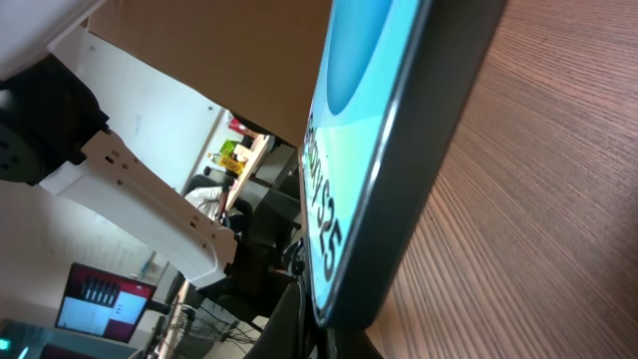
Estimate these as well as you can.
From the lens, the spot at pixel 35,312 is about 319 cm away.
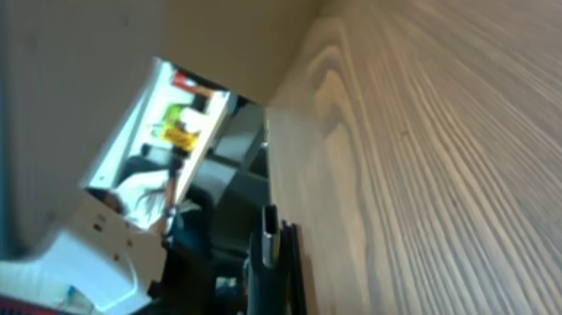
From the lens, the spot at pixel 229,226 is about 280 cm away.
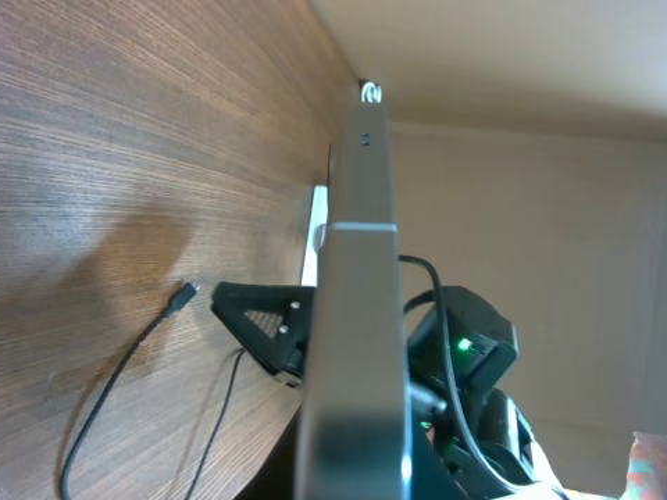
From the lens, the spot at pixel 34,57 is about 23 cm away.
